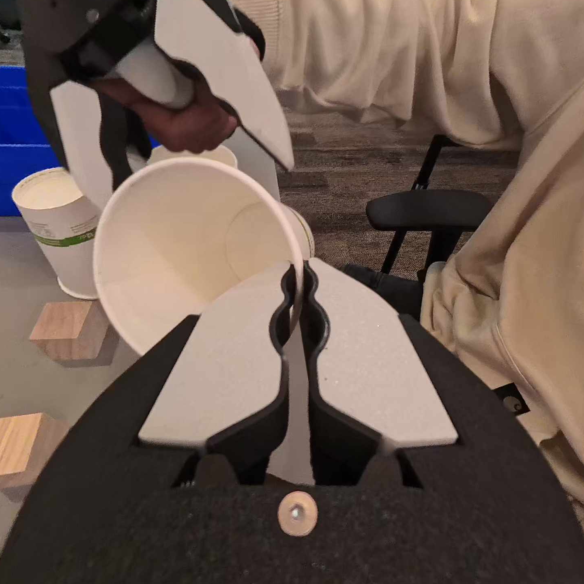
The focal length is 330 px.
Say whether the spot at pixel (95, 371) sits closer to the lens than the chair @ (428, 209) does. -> yes
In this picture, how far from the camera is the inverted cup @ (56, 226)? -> I'd estimate 291 millimeters.
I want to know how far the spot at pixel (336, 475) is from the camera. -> Its depth is about 265 millimeters.
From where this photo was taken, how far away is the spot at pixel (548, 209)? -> It's roughly 379 millimeters from the lens.
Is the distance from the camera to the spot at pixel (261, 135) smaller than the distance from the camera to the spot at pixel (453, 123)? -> yes
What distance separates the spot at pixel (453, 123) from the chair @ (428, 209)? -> About 176 millimeters apart.
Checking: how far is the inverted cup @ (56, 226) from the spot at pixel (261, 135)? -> It comes to 245 millimeters.
